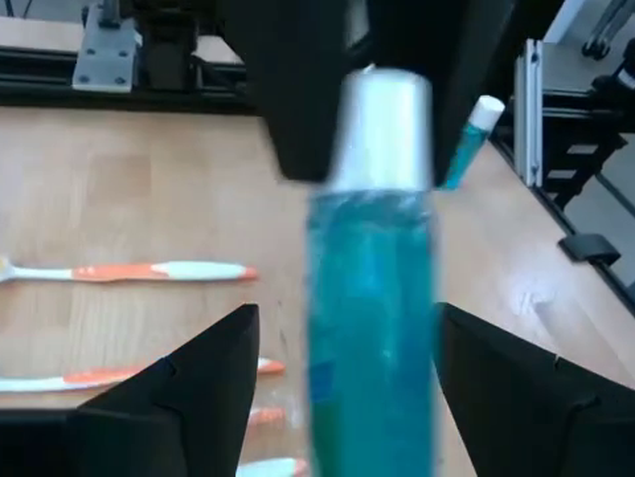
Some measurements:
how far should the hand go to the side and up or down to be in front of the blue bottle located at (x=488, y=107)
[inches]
Right by 5.8 in, up by 1.5 in.

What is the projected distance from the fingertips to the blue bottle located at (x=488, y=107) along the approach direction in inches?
~11.1 in.

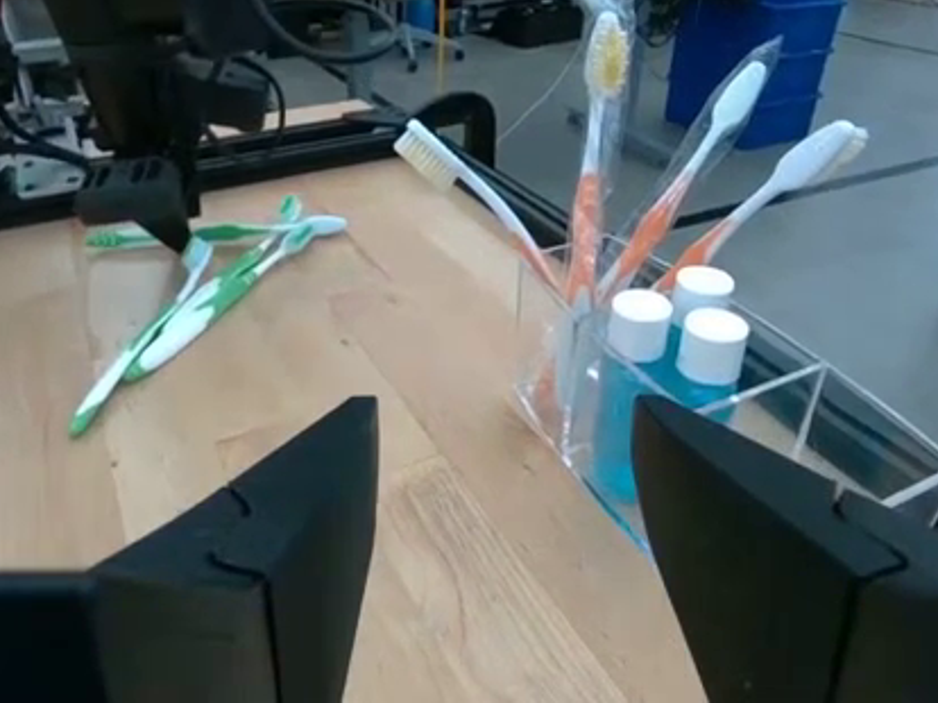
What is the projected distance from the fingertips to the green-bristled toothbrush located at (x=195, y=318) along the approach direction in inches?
~12.3 in.

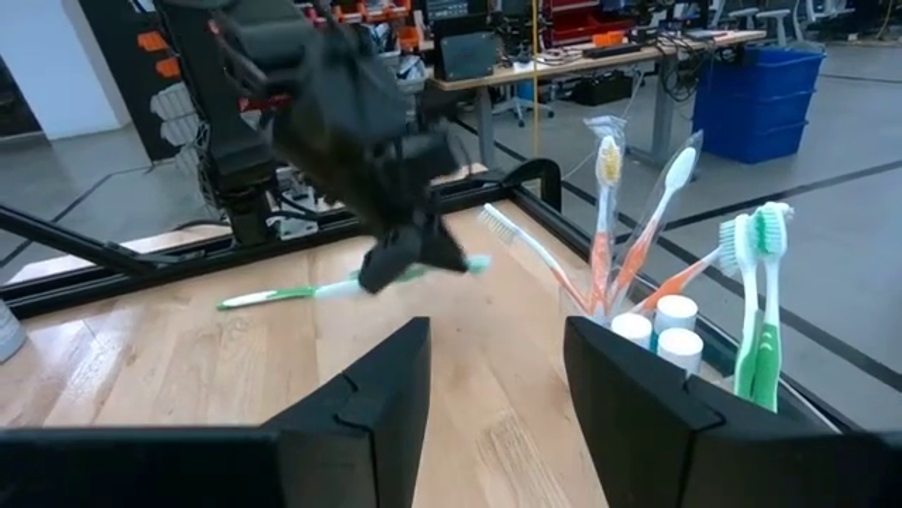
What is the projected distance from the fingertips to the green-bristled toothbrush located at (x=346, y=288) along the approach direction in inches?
~14.9 in.

